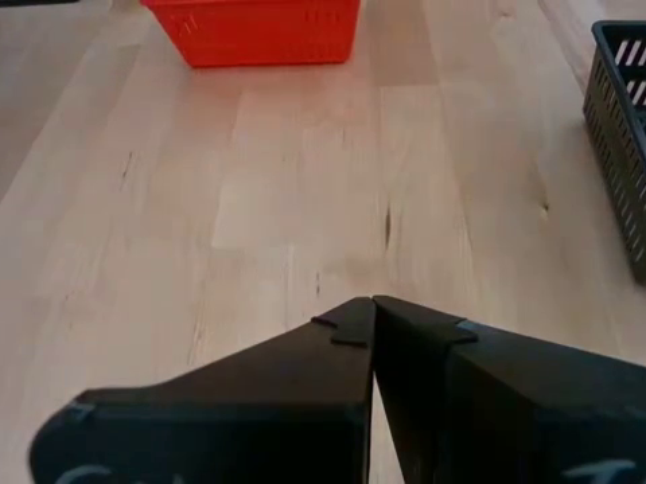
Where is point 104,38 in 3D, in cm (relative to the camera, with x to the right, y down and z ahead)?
(-18.4, -17.2, 36.7)

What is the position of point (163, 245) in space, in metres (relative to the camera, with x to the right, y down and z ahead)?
(-0.088, 0.002, 0.240)

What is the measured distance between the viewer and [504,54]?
33.1 centimetres

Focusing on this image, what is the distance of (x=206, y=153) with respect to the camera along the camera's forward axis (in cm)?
28.1

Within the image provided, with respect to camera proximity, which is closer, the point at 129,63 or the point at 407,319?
the point at 407,319

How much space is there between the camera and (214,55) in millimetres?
322

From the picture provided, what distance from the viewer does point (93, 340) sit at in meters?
0.208

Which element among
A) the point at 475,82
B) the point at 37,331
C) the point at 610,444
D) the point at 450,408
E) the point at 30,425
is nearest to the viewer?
the point at 610,444

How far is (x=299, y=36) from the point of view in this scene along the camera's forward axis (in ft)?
0.995

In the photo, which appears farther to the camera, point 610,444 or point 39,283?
point 39,283

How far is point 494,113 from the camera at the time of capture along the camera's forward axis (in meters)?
0.293

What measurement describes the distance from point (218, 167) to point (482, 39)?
23.2 centimetres

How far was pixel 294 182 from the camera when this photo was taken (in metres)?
0.264

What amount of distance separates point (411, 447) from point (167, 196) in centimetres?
22.2

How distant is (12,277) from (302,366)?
24.1cm

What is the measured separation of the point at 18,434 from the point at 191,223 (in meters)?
0.126

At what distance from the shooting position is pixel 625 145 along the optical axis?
0.221 metres

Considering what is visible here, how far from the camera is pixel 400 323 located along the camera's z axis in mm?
81

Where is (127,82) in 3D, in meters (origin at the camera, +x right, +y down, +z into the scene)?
(-0.148, -0.120, 0.330)

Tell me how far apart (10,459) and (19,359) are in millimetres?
45

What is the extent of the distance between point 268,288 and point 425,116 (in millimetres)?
162

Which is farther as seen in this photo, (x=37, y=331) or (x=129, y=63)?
(x=129, y=63)

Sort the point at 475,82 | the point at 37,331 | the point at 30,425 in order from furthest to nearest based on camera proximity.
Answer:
the point at 475,82 > the point at 37,331 > the point at 30,425
